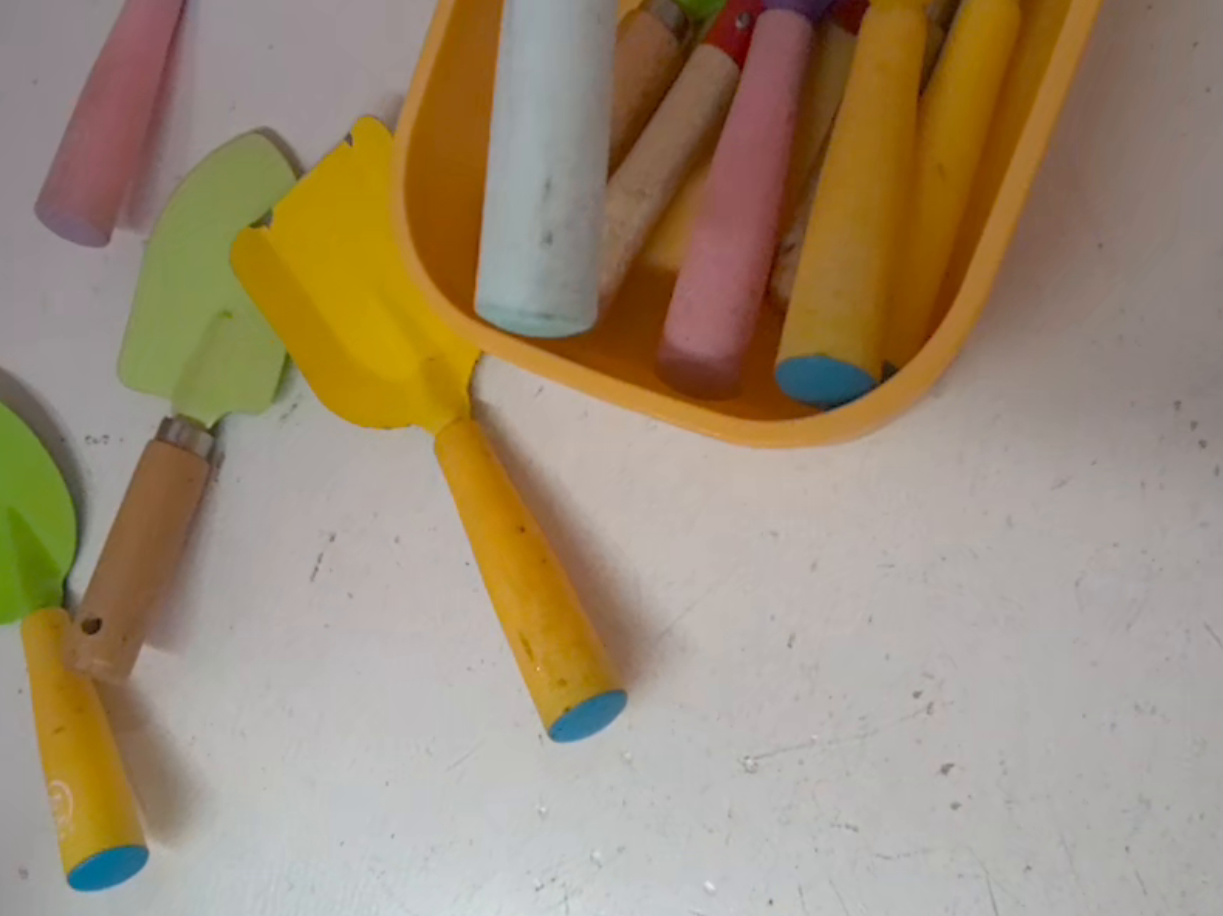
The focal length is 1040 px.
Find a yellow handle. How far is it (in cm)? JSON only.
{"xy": [575, 687], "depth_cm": 29.7}
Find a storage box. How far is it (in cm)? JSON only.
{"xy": [440, 146], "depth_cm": 30.4}
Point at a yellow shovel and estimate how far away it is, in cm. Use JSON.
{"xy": [327, 276], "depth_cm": 36.3}
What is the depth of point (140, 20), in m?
0.393
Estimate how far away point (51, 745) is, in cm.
36.0
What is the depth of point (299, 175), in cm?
38.4
